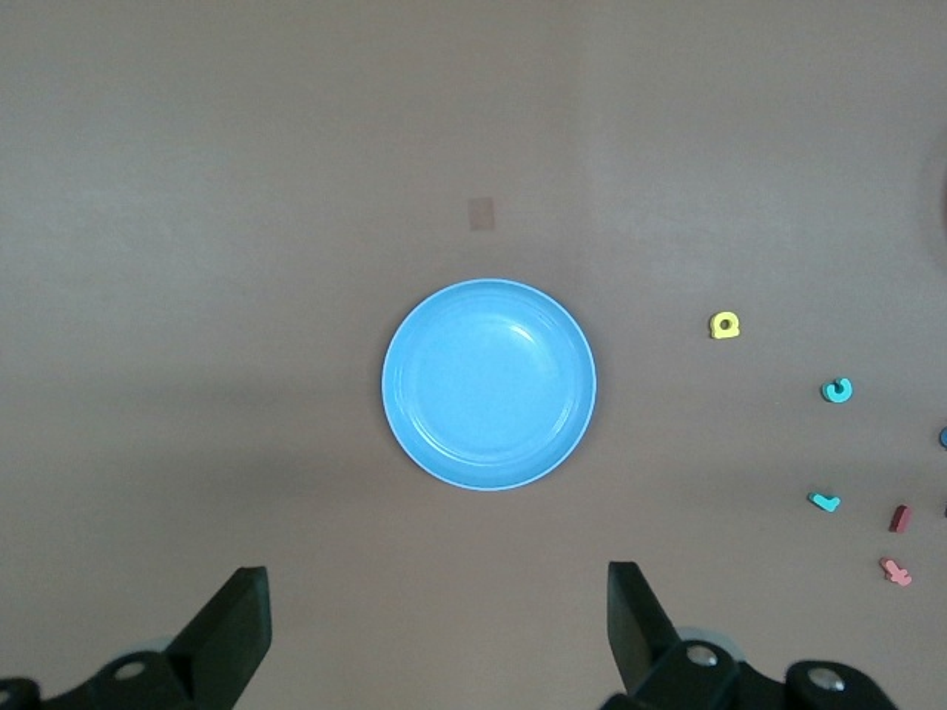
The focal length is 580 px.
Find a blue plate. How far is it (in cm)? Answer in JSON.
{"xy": [490, 383], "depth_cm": 55.0}
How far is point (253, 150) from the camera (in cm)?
52.6
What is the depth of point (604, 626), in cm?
58.2
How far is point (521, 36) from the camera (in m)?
0.519
